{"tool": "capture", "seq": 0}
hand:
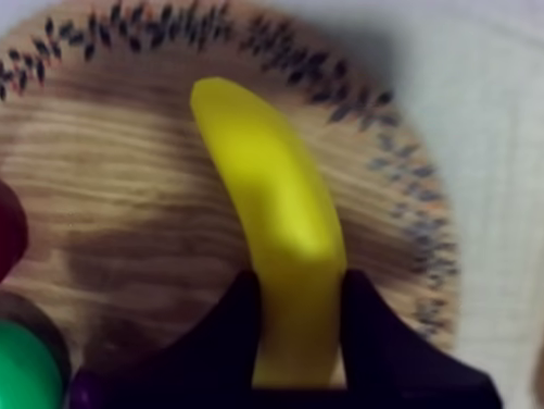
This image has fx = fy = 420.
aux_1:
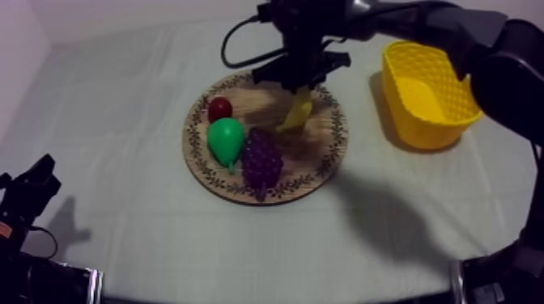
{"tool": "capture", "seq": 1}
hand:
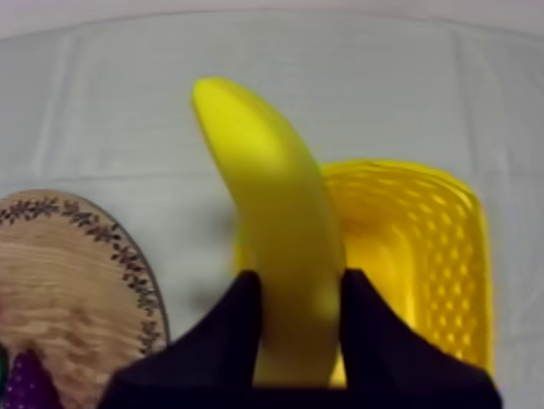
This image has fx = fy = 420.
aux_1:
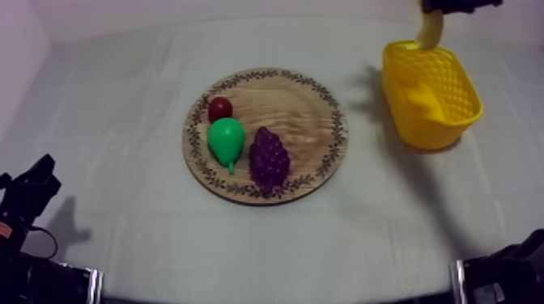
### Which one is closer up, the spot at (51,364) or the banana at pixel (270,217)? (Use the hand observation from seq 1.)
The banana at pixel (270,217).

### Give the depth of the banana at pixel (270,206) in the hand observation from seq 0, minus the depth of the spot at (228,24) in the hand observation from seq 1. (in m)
-0.311 meters.

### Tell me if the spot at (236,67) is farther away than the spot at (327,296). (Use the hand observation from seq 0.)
Yes.

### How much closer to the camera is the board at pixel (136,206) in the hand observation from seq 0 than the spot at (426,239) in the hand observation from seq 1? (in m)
0.177 meters.

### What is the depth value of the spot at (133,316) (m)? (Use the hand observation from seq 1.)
0.363 meters.

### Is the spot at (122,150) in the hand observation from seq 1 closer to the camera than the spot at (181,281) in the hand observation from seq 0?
No.

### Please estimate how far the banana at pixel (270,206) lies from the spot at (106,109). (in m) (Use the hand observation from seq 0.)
0.094 meters.

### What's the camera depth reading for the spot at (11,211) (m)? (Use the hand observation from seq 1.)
0.392 meters.

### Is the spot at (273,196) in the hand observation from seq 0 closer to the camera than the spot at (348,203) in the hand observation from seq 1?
Yes.

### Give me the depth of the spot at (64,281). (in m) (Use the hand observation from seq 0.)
0.187 meters.

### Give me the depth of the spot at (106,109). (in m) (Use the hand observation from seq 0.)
0.173 meters.

